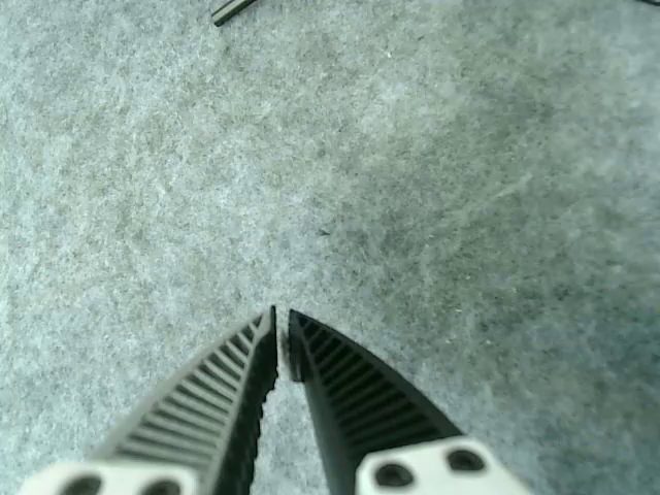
From the lens, pixel (x=394, y=428) is about 8.6 cm away.
From the lens, pixel (x=330, y=378) is about 10.1 cm away.
From the lens, pixel (x=68, y=76) is about 21.8 cm away.
